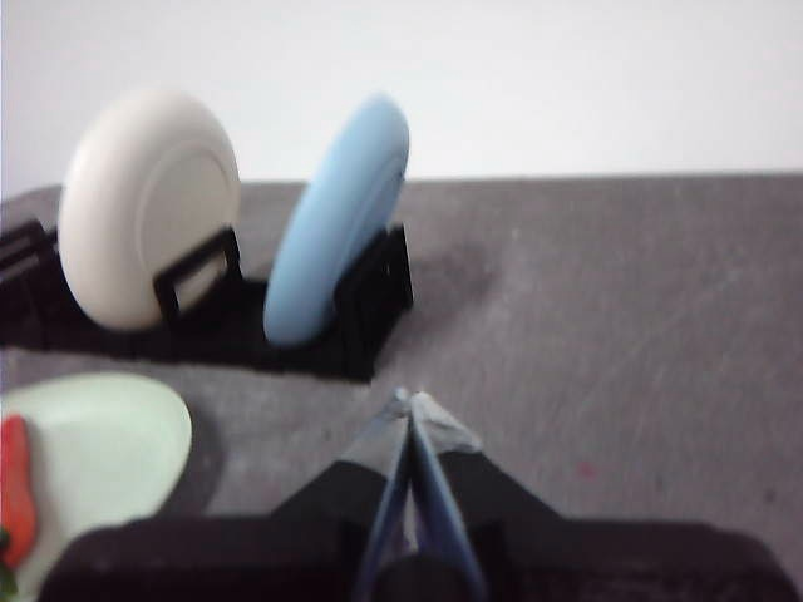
the plate at pixel (152, 187) est. width	16.8 centimeters.
